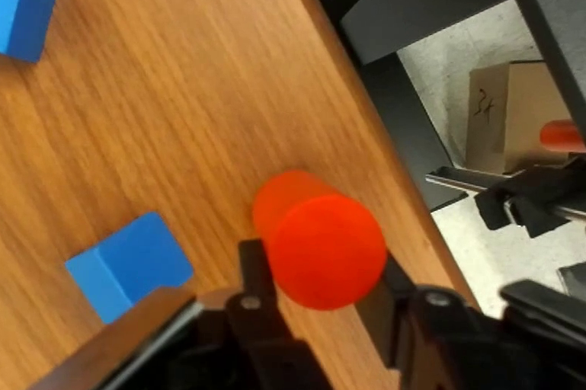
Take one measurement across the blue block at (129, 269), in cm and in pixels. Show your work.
Actual size ≈ 3.8 cm
Edges: (86, 296), (176, 241)
Apparent size = √((176 - 86)² + (296 - 241)²) = 105 px
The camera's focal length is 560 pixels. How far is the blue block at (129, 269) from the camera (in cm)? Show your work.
Distance = focal length · actual size / apparent size = 560 · 3.8 / 105 = 20.3 cm
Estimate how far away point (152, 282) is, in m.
0.20
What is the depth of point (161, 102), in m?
0.20
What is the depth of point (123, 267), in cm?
19.0
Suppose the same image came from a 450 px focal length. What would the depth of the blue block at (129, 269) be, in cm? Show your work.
Distance = focal length · actual size / apparent size = 450 · 3.8 / 105 = 16.3 cm
